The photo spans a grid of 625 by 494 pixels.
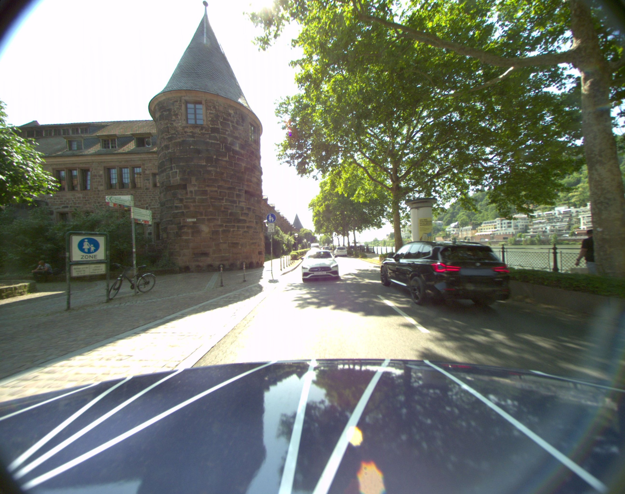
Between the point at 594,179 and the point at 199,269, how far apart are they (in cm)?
1721

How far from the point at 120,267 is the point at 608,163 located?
20567 mm

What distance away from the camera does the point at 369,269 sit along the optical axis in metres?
15.8

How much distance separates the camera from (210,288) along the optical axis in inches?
377

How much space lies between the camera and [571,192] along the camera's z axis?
12.5 metres

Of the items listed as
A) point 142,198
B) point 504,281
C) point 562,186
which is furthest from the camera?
point 142,198

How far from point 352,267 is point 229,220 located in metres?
9.54

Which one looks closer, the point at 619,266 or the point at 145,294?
the point at 619,266

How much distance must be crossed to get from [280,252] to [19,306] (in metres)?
31.1

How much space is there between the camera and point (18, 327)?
518 centimetres

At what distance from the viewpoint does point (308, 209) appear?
52.2 m

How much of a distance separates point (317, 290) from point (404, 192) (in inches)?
480

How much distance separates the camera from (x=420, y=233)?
13.3 metres

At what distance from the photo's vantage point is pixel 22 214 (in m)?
16.7

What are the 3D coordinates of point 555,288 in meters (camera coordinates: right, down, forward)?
(5.91, 0.95, 5.36)

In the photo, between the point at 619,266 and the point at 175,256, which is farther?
the point at 175,256

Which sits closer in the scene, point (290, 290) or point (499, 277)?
point (499, 277)

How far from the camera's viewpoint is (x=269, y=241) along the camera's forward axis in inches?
1323

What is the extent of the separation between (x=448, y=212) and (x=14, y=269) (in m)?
29.7

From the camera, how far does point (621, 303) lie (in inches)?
163

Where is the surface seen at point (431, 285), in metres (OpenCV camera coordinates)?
(2.71, 0.83, 5.07)

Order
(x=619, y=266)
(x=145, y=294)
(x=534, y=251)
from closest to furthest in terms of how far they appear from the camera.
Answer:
1. (x=619, y=266)
2. (x=145, y=294)
3. (x=534, y=251)

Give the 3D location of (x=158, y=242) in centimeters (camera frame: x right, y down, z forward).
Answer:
(-1237, -55, 1744)
